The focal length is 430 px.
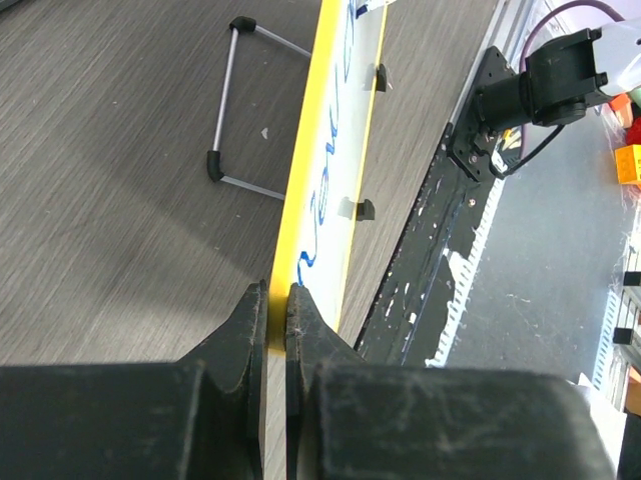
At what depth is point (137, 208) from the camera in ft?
1.046

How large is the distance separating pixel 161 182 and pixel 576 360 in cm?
67.4

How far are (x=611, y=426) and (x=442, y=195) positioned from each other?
45.4 centimetres

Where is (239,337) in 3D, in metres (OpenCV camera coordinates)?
(-0.018, 0.021, 0.094)

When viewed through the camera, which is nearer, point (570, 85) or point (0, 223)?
point (0, 223)

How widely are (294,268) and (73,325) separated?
0.757 ft

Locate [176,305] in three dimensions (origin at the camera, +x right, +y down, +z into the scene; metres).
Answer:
(-0.113, 0.052, 0.331)

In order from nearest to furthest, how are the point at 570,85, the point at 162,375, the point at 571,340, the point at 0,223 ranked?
the point at 162,375, the point at 0,223, the point at 570,85, the point at 571,340

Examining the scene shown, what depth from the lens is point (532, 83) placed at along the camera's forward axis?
51.4cm

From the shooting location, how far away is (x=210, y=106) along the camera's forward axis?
36.3cm

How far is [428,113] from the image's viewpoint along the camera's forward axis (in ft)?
1.766

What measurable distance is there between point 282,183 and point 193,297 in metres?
0.134

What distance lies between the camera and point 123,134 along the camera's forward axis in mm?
317

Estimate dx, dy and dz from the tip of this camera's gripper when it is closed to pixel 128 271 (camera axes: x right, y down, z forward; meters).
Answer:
(-0.127, 0.005, 0.162)

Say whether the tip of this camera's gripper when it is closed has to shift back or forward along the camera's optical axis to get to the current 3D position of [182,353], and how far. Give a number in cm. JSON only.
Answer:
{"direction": "forward", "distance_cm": 18.2}

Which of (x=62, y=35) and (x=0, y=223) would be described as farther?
(x=62, y=35)

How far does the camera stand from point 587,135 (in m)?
0.789

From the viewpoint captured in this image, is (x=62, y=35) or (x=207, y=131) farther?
(x=207, y=131)

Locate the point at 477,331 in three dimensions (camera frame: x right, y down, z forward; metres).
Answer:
(0.193, 0.114, 0.554)

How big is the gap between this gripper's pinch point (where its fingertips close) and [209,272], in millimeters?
215

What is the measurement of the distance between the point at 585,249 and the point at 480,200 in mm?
288

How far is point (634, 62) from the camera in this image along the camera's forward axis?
1.453ft

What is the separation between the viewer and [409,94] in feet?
1.704

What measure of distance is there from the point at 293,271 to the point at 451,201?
452 millimetres

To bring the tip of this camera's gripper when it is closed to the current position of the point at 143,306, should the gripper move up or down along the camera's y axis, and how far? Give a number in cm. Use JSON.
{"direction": "down", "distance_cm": 3.2}

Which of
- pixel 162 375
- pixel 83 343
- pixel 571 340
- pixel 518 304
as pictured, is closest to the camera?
pixel 162 375

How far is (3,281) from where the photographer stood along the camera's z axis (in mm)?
262
